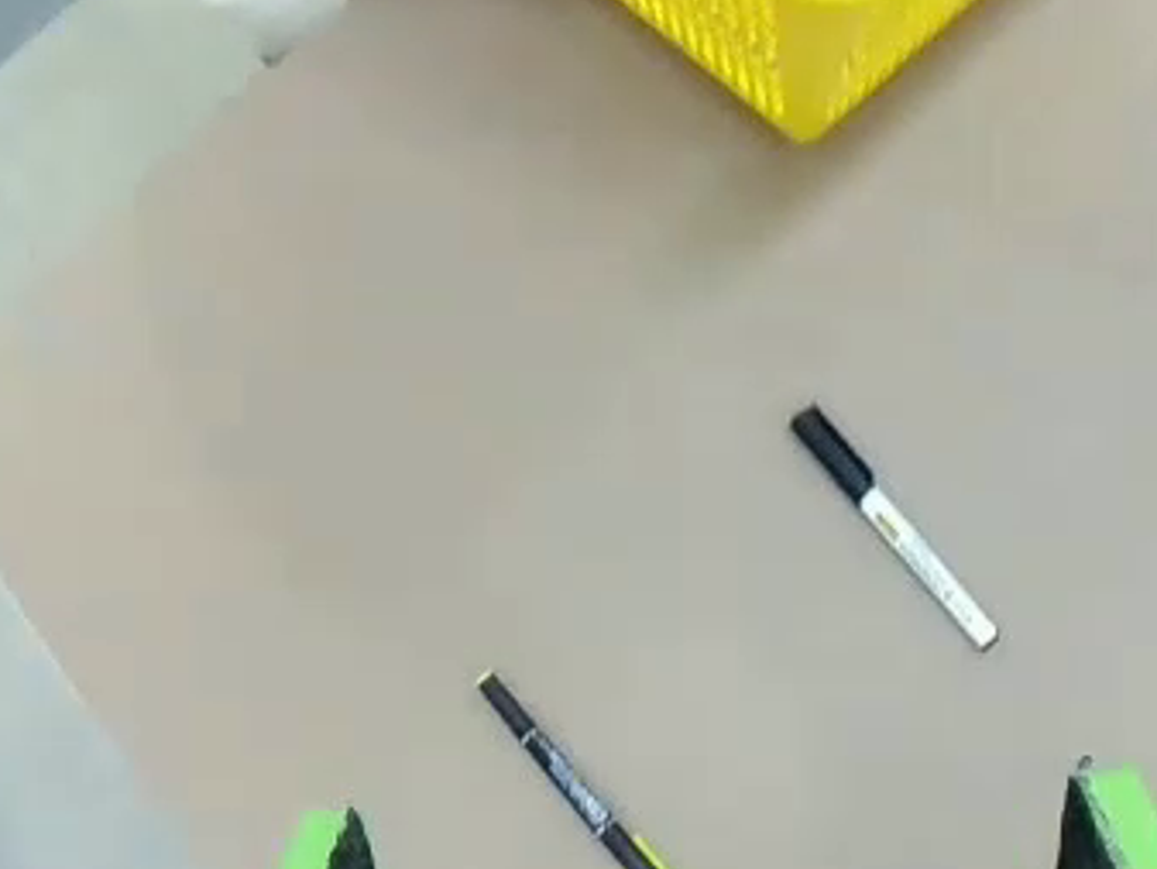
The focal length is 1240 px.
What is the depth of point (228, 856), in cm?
52.6
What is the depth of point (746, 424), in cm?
58.0
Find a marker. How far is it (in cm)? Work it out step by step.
Position in the image: (808, 424)
Endpoints: (803, 414), (989, 643)
Size in pixels = √((989 − 803)² + (643 − 414)²) = 295 px
Physical size ≈ 13.6 cm
Distance from the camera = focal length × physical size ÷ size in pixels = 1240 × 13.6 ÷ 295 = 57.2 cm
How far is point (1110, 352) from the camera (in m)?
0.586
